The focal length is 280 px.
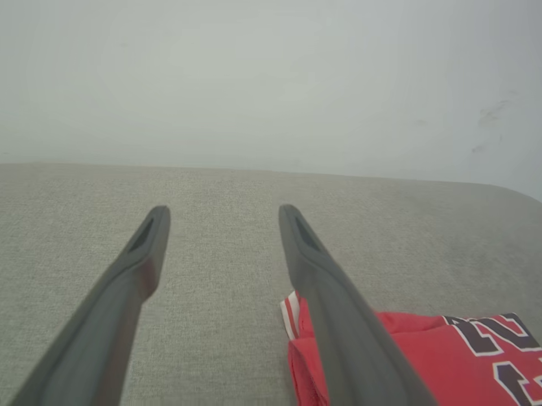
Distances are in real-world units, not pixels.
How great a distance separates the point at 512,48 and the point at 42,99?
0.97 meters

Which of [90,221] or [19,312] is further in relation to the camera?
[90,221]

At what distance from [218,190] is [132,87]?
28.9 cm

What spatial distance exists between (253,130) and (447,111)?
1.484 ft

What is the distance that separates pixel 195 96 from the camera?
520 mm

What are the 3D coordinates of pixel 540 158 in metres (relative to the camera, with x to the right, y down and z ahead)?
(0.743, -0.124, 0.818)

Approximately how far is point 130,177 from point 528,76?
34.57 inches

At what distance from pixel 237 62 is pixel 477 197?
496 mm

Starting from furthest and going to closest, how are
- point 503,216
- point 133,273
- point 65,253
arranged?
point 503,216
point 65,253
point 133,273

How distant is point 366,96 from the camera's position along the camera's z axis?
603mm

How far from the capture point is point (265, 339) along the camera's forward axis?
22.1cm

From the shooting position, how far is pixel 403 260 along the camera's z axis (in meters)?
0.33

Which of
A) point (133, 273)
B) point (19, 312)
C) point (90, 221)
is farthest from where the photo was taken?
point (90, 221)

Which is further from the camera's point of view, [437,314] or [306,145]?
[306,145]

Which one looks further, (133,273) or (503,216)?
(503,216)

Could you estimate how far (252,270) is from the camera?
0.27 meters

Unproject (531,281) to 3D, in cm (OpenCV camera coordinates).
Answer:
(30.0, 9.0, 34.4)

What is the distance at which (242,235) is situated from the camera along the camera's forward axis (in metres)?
0.31

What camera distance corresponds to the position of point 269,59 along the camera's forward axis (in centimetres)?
51.6

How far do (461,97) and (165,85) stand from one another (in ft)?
2.12

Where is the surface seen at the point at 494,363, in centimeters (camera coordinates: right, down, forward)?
(16.3, 11.8, 21.7)

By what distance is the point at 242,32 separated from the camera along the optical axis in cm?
47.9

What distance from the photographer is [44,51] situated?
0.41m
